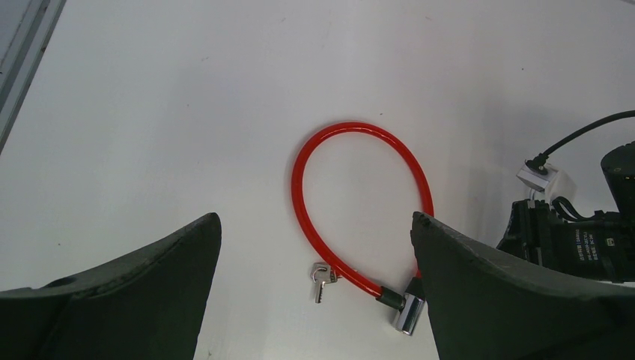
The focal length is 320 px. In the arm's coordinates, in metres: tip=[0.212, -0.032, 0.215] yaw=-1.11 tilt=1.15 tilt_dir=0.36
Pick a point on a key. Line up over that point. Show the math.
Key: pixel (323, 274)
Going straight down, the gripper lands at: (274, 246)
Offset right in the picture ≈ 0.053 m
Offset up in the picture ≈ -0.030 m
Picture right, in the arm's axes = (cos(yaw), sin(yaw)) = (cos(-1.11), sin(-1.11)) = (0.445, -0.896)
Picture up, in the arm's axes = (-sin(yaw), cos(yaw)) = (0.896, 0.445)
Move = offset right × picture right + offset up × picture up = 0.053 × (0.445, -0.896) + (-0.030) × (0.896, 0.445) = (-0.003, -0.061) m
Target = tip + move = (0.212, -0.032) + (-0.003, -0.061) = (0.209, -0.093) m
Length of the move = √((-0.003)² + (-0.061)²) = 0.061 m
Lined up before the move (within 0.02 m)? 0.061 ≥ 0.02, so no
